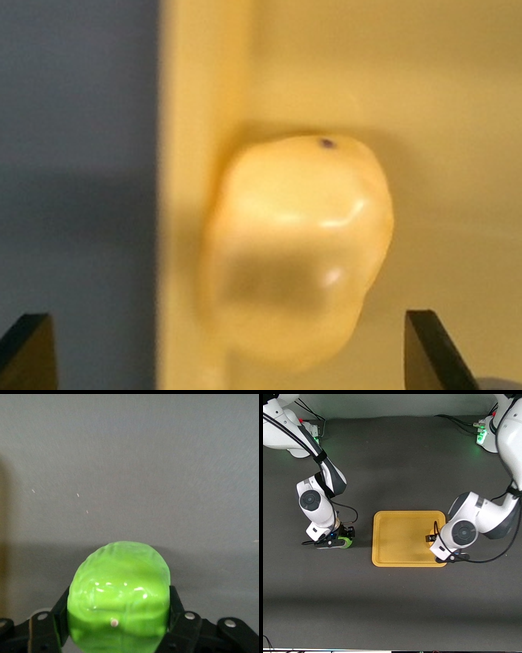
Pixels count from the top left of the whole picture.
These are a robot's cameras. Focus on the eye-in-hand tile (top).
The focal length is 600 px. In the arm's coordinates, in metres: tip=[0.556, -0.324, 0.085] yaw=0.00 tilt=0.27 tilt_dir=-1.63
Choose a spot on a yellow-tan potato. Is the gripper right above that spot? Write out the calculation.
Yellow-tan potato: pixel (302, 247)
Where the gripper would land: (239, 276)
Gap right in the picture: about 0.020 m
Gap up in the picture: about 0.011 m
Picture right, in the arm's axes = (cos(yaw), sin(yaw)) = (cos(0.00), sin(0.00)) = (1.000, 0.000)
Picture up, in the arm's axes = (-sin(yaw), cos(yaw)) = (0.000, 1.000)
Move = gap right * picture right + gap up * picture up = 0.020 * (1.000, 0.000) + 0.011 * (0.000, 1.000) = (0.020, 0.011) m
Target = tip + move = (0.556, -0.324) + (0.020, 0.011) = (0.576, -0.313) m
Distance to move = sqrt(0.020^2 + 0.011^2) = 0.023 m
Lined up (within 0.02 m)? 0.023 >= 0.02, so no
